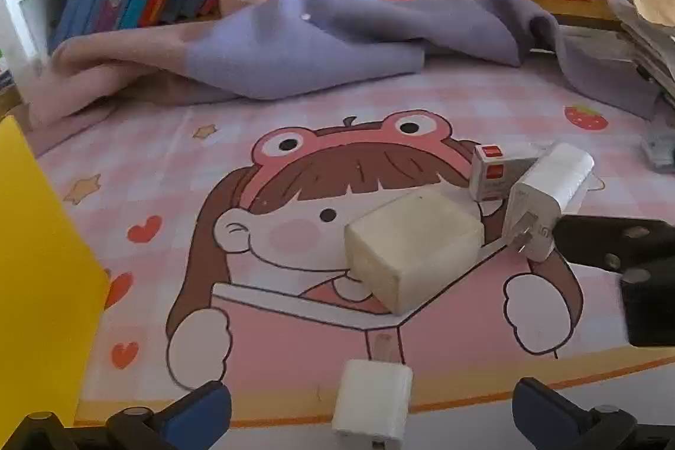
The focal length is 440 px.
1. Estimate the real-world distance between the larger white charger at (549, 197) and the small white charger at (372, 407).
Around 120 millimeters.
2. How far is the purple cloth at (327, 41) to the yellowed cube charger at (413, 250)?
Around 227 millimeters.
3. how wide is the small white charger at (372, 407), more than 11 millimeters?
Yep.
4. Who's farther from the camera here, the small white charger at (372, 407) or the larger white charger at (549, 197)?
The larger white charger.
5. Compute the depth of the purple cloth at (327, 41) in camera coordinates.
Around 318 millimeters.
